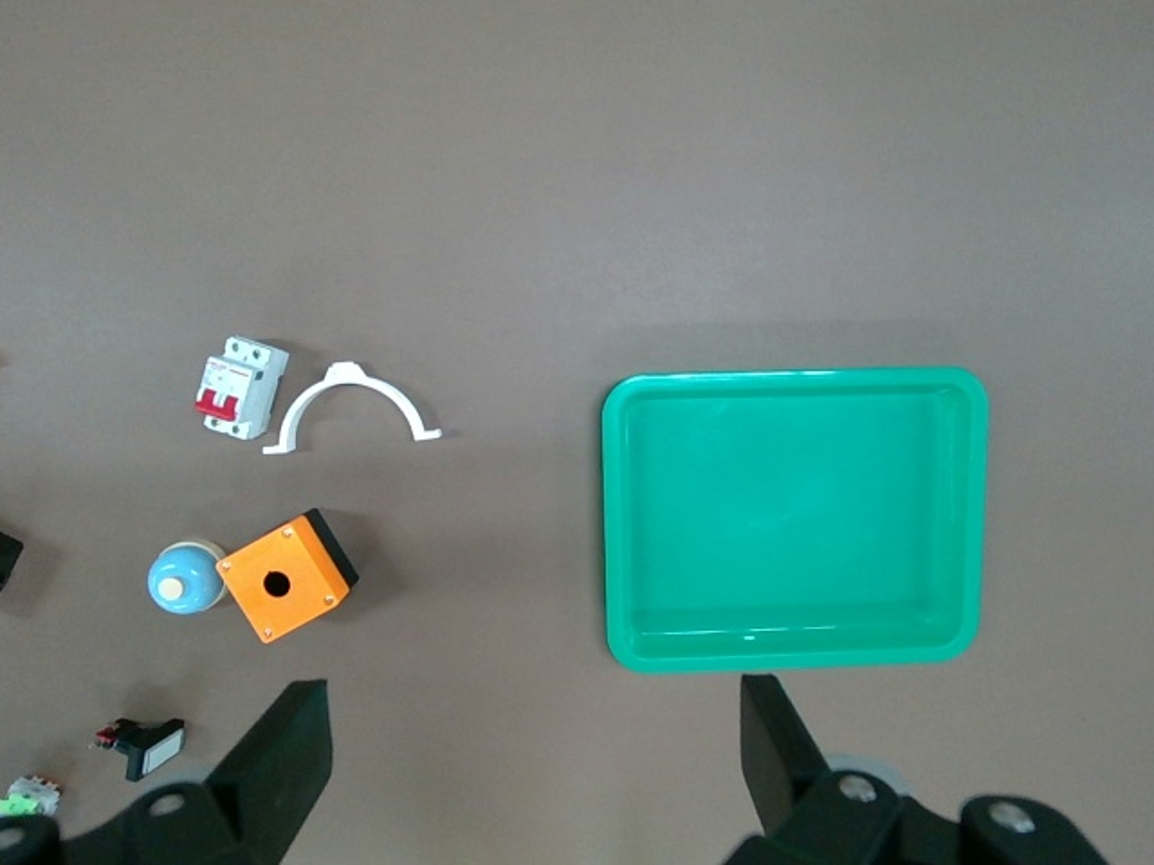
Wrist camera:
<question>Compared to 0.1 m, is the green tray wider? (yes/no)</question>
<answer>yes</answer>
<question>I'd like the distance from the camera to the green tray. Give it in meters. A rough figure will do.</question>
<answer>about 0.63 m</answer>
